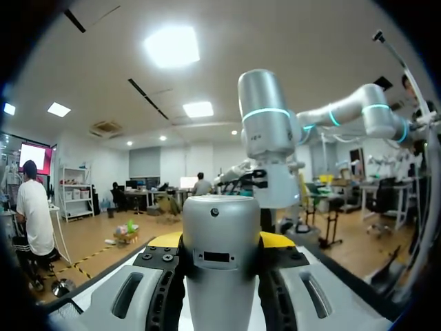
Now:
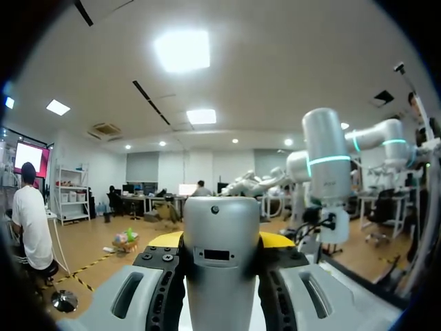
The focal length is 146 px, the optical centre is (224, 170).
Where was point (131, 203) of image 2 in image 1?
[134, 197]
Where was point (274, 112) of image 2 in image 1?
hidden
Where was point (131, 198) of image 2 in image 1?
[134, 194]
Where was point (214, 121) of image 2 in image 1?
[212, 114]
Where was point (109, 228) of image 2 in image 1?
[112, 223]
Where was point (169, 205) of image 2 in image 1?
[170, 198]
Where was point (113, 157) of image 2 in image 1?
[115, 154]
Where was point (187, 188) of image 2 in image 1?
[188, 181]
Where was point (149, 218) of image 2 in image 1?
[151, 212]
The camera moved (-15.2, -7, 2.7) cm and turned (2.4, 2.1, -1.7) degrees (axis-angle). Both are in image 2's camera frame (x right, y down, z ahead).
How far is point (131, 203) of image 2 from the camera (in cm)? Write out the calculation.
Match in image 1: (134, 197)
Lens distortion: too large to triangulate
Estimated depth ~ 425.4 cm
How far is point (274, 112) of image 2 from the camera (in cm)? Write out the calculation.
Match in image 1: hidden, so can't triangulate
Estimated depth ~ 287.5 cm
